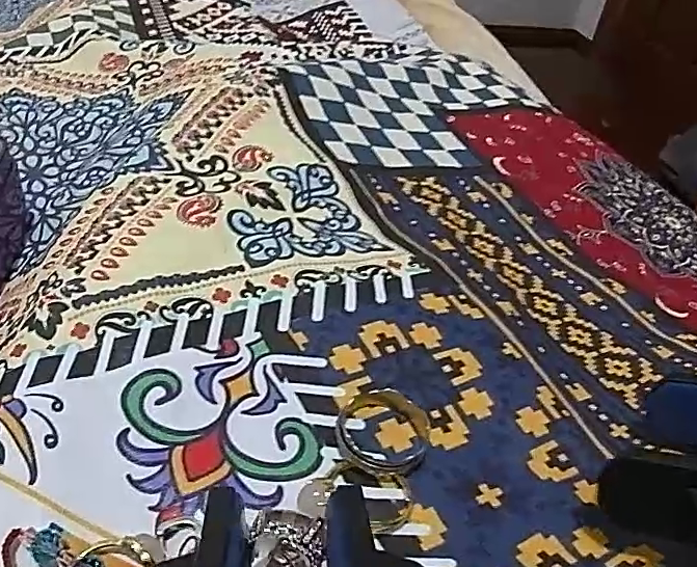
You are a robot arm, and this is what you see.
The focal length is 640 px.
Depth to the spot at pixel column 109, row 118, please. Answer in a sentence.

The depth at the spot at pixel column 109, row 118 is 267 mm.

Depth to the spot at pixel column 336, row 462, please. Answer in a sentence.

The depth at the spot at pixel column 336, row 462 is 139 mm.

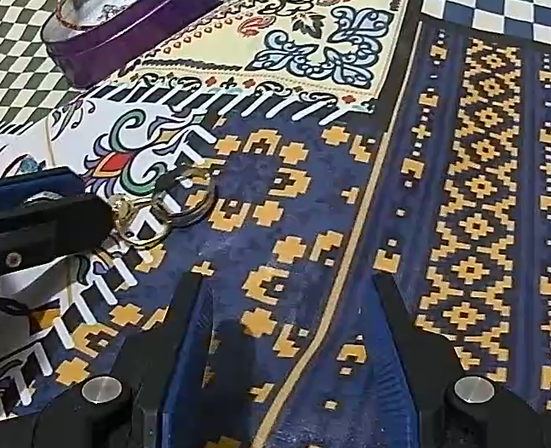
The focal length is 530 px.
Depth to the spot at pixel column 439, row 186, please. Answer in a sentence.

The depth at the spot at pixel column 439, row 186 is 166 mm.

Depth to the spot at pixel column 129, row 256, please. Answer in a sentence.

The depth at the spot at pixel column 129, row 256 is 163 mm.

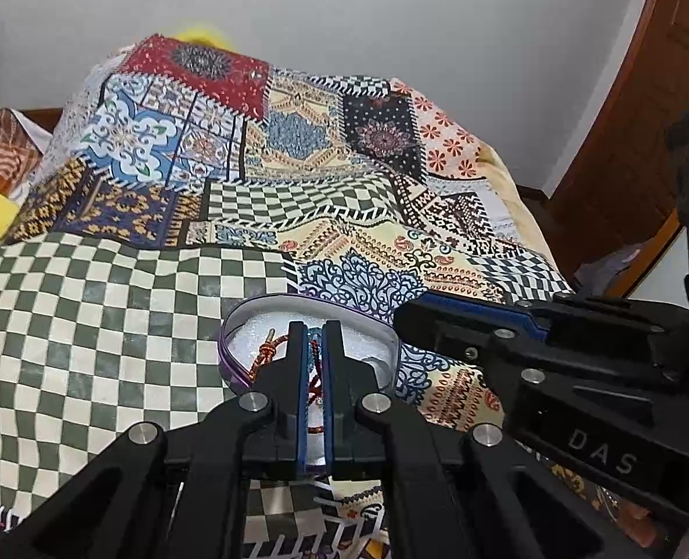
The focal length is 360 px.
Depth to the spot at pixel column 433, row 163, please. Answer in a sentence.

The depth at the spot at pixel column 433, row 163 is 588 mm.

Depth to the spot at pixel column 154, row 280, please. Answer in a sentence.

The depth at the spot at pixel column 154, row 280 is 199 mm.

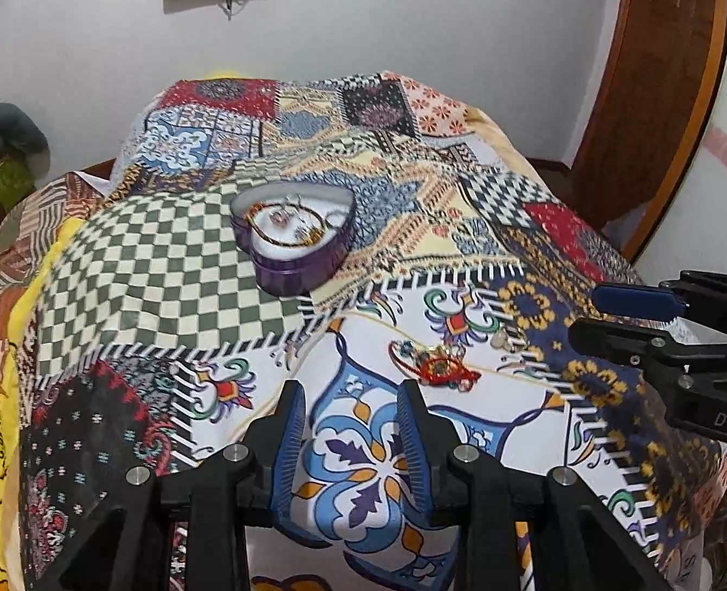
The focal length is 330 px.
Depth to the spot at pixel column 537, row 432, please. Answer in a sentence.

The depth at the spot at pixel column 537, row 432 is 129 mm.

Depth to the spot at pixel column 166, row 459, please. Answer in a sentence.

The depth at the spot at pixel column 166, row 459 is 130 mm.

